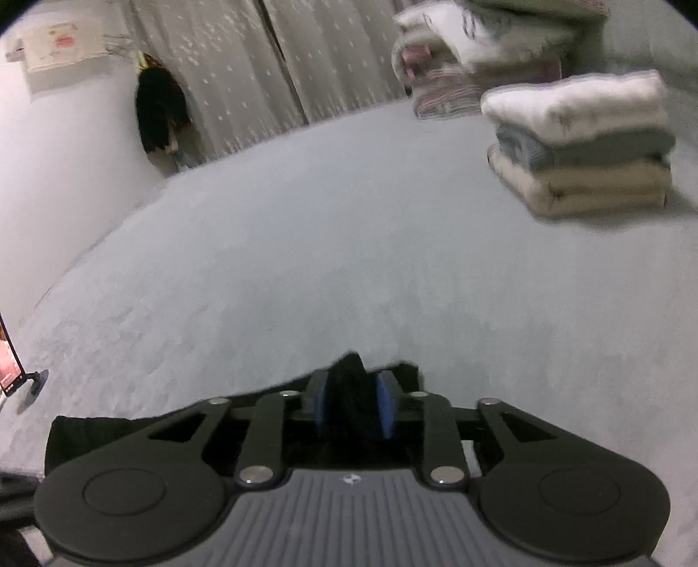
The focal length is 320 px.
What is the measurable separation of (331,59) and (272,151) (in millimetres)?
1579

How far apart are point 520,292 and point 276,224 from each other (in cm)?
35.5

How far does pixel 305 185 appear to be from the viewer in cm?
57.5

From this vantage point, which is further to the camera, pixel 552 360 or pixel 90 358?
pixel 90 358

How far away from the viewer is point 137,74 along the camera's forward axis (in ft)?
6.305

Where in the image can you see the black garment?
[349,371]

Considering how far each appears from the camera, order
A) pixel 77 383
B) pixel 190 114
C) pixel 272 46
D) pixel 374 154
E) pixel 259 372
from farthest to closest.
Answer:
pixel 190 114 > pixel 272 46 > pixel 374 154 > pixel 77 383 > pixel 259 372

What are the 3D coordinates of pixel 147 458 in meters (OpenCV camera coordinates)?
(-0.045, 0.035, 0.056)

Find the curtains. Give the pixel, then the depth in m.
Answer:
[262, 66], 1.993 m

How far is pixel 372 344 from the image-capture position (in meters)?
0.226

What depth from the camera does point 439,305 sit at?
0.766 feet

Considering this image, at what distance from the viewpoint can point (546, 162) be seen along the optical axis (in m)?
0.244

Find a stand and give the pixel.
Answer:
[36,379]

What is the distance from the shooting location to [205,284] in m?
0.386

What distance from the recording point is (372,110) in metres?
1.169

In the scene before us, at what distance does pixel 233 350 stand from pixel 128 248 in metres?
0.733

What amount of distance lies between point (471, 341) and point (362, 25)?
256.9 cm

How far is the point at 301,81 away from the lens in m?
2.067

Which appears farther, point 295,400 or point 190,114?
point 190,114

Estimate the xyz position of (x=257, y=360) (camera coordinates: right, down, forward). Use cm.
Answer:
(-7.4, 4.6, 24.9)
